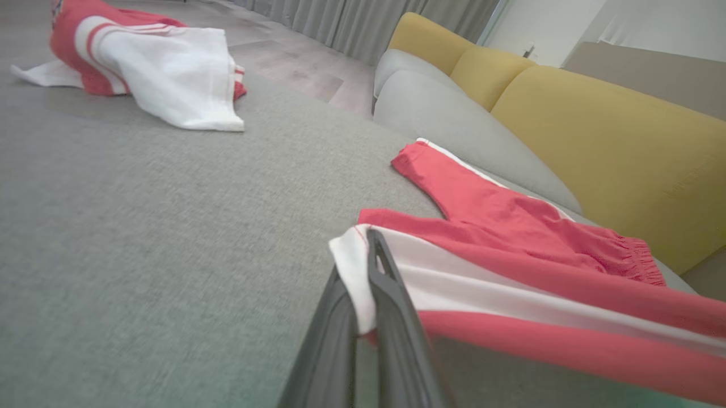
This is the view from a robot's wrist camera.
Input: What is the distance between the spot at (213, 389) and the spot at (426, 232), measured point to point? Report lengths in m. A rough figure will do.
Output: ~0.16 m
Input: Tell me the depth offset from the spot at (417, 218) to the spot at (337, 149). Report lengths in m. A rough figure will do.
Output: ~0.08 m
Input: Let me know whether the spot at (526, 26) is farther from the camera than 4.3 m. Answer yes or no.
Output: no
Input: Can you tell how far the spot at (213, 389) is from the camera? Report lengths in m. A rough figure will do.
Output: ~0.11 m
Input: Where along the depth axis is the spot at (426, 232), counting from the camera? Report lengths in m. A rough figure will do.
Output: ~0.21 m
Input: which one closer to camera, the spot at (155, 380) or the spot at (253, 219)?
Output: the spot at (155, 380)
